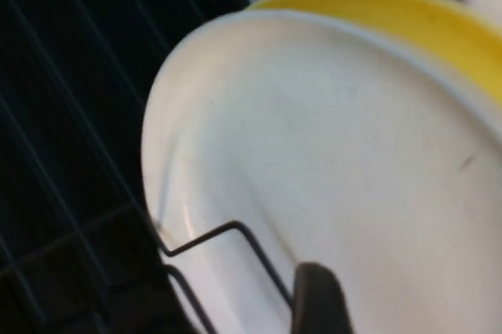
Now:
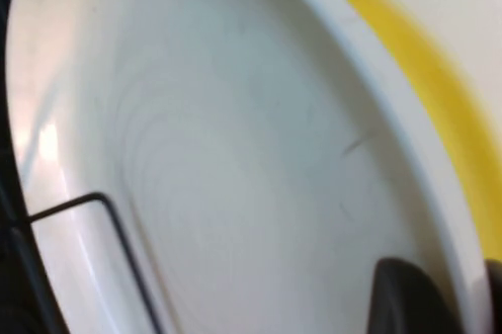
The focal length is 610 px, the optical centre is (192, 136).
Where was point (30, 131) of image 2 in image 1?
[162, 163]
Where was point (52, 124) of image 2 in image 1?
[179, 154]
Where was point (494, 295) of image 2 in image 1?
on the gripper
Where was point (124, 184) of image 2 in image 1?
[252, 198]
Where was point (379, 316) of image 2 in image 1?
on the gripper
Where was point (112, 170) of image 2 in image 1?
[239, 187]
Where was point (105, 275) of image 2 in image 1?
[250, 281]
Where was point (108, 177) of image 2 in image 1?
[236, 193]
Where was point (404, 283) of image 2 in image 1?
on the gripper
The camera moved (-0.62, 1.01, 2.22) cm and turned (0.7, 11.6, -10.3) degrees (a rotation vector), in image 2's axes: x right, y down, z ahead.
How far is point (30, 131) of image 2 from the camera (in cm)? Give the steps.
In image 1: (162, 163)
Lens distortion: small
Corrected for the turn = (162, 163) rotated by (-0.7, -11.6, 10.3) degrees = (31, 154)
Disparity in y = 154 - 131 = 23 px
Pixels from centre = 154 - 136 = 18 px
Depth = (focal length × move down - pixels from centre × move ahead) / disparity = (610 × 1.01 - 18 × 2.22) / 23 = (616.1 - 39.96) / 23 = 576.14 / 23 = 25.0 cm
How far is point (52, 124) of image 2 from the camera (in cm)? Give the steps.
In image 1: (179, 154)
Lens distortion: small
Corrected for the turn = (179, 154) rotated by (-0.7, -11.6, 10.3) degrees = (50, 148)
Disparity in y = 148 - 124 = 24 px
Pixels from centre = 148 - 136 = 12 px
Depth = (focal length × move down - pixels from centre × move ahead) / disparity = (610 × 1.01 - 12 × 2.22) / 24 = (616.1 - 26.64) / 24 = 589.46 / 24 = 24.6 cm
